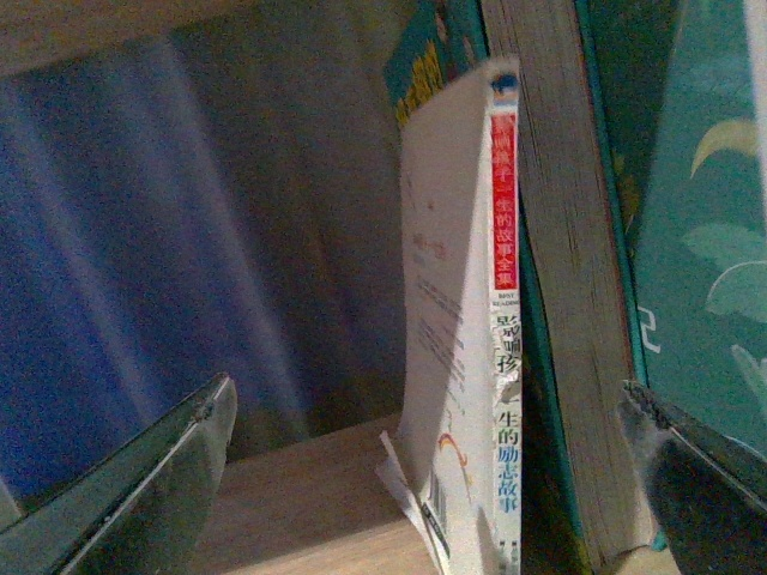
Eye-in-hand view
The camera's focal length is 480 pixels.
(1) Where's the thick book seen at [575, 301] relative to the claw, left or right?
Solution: right
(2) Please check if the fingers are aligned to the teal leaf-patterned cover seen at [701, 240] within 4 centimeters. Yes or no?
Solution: no
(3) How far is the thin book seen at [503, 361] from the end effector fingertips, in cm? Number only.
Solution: 4.0
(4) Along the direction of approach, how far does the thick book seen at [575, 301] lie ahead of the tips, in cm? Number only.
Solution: 6.9
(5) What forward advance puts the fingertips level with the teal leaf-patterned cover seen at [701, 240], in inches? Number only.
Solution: 1.7
